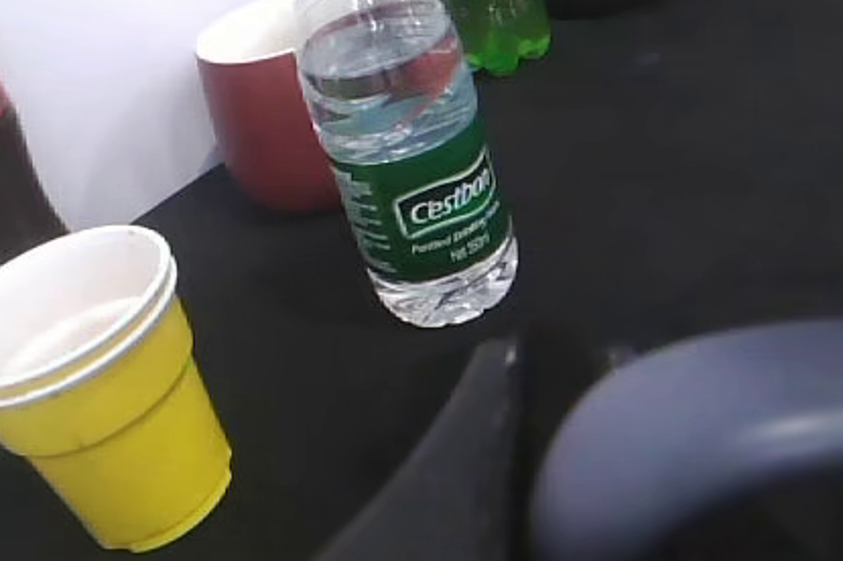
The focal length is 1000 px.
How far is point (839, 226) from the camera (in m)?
0.37
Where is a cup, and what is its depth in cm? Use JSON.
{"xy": [90, 360], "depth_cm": 26.9}
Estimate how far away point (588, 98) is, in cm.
49.9
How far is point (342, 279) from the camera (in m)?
0.41
